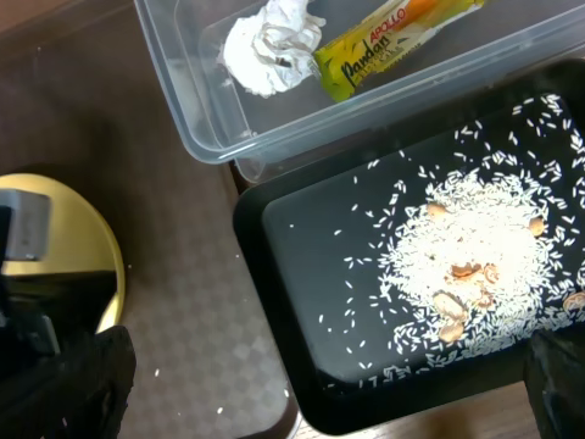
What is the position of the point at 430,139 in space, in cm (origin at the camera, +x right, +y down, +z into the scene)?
(10.6, -6.1, 29.5)

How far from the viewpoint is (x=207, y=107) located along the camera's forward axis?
0.27 meters

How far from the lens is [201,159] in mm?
229

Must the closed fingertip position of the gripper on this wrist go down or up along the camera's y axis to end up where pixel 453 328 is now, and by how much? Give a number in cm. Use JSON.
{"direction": "down", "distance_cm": 4.8}

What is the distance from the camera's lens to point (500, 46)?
19.9 centimetres

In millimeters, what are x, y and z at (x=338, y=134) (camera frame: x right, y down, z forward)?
(32, -59, 274)

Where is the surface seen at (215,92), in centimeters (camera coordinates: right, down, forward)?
(-6.0, -10.0, 31.5)

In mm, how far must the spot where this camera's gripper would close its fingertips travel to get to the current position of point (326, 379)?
238

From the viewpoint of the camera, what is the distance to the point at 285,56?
28.9cm

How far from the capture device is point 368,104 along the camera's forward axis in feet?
0.69

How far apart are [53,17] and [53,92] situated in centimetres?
6.5

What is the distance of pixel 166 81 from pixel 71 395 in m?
0.19

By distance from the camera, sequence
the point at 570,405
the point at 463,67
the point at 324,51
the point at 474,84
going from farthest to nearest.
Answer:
the point at 324,51 > the point at 474,84 > the point at 463,67 > the point at 570,405

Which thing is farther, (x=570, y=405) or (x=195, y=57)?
(x=195, y=57)

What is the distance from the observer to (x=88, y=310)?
30.3 centimetres

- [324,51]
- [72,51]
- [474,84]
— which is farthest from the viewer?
[72,51]

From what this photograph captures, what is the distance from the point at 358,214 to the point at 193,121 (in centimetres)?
14.1

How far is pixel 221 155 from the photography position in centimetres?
22.6

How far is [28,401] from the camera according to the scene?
0.227ft

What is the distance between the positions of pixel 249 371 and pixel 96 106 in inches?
10.44

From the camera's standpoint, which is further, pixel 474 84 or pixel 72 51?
pixel 72 51

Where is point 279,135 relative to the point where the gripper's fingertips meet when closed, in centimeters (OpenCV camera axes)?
(-1.4, -8.1, 12.7)

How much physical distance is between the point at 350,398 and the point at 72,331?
0.667 ft

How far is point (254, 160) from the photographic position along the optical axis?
0.32m

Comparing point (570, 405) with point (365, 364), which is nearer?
point (570, 405)

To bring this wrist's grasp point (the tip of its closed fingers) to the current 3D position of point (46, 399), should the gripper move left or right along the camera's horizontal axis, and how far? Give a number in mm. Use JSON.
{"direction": "left", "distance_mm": 50}

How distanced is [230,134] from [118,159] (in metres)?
0.11
